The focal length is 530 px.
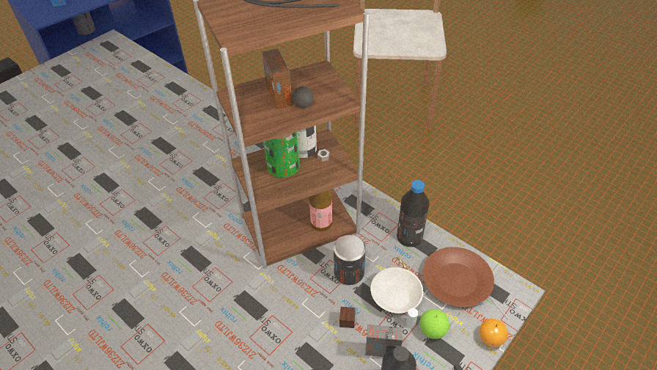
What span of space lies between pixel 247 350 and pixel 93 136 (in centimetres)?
90.1

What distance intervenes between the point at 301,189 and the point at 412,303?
369mm

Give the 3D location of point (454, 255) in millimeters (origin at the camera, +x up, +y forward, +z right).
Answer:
(-175, 1302, 312)

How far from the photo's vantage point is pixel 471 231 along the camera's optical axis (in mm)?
2326

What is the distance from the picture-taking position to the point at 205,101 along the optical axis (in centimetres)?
174.9

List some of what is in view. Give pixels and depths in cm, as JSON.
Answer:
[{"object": "bowl", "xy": [397, 290], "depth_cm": 124.8}, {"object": "ball", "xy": [303, 97], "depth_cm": 102.7}, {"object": "box", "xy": [277, 78], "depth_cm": 100.5}, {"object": "plate", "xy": [458, 277], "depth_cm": 126.9}]

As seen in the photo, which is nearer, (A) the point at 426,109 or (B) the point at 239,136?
(B) the point at 239,136

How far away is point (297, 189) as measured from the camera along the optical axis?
118.2 cm

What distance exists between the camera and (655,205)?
2.410 meters

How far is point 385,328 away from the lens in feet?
3.583

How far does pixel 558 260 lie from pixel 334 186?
1.428m

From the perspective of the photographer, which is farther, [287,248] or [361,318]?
[287,248]

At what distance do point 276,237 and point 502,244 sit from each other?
4.245 feet

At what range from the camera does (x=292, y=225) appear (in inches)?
54.02

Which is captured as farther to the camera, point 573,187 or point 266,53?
point 573,187

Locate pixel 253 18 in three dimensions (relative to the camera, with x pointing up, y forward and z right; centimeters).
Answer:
(28.6, 90.6, -13.0)

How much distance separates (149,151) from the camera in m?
1.591

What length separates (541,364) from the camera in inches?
75.33
